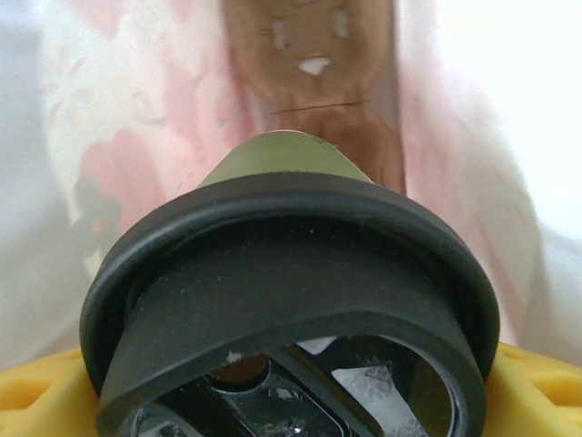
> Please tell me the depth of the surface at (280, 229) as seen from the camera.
approximately 67 millimetres
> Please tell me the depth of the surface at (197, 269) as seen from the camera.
approximately 65 millimetres
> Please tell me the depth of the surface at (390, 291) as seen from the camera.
approximately 60 millimetres
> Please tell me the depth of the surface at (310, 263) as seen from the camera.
approximately 61 millimetres
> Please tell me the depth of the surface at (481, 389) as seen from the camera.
approximately 68 millimetres
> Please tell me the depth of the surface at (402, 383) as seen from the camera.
approximately 77 millimetres
